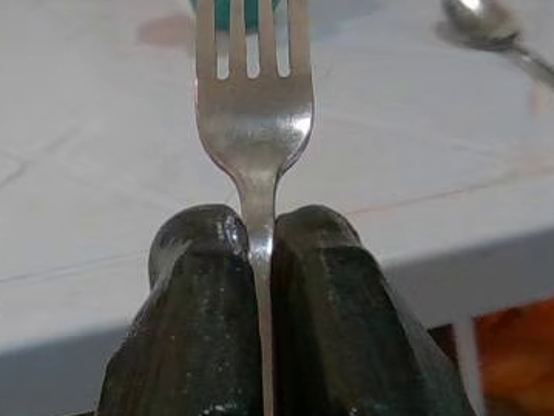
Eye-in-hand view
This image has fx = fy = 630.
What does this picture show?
It shows a metal fork held between my dark gripper fingers over a whitish table, with part of a spoon lying nearby.
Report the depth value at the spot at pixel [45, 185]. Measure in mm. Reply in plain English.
Roughly 283 millimetres from the viewpoint.
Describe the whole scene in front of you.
My two dark gripper fingers are holding a metal fork with its tines pointing away from me. Behind it is a whitish tabletop, with part of a shiny metal spoon at the upper right and a bit of something teal behind the fork's tines. Beyond the table's edge, something orange shows at the lower right.
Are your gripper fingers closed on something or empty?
Closed on a fork
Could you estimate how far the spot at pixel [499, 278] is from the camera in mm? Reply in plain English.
That's 242 millimetres.
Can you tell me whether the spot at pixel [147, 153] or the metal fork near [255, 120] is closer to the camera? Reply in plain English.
the metal fork near [255, 120]
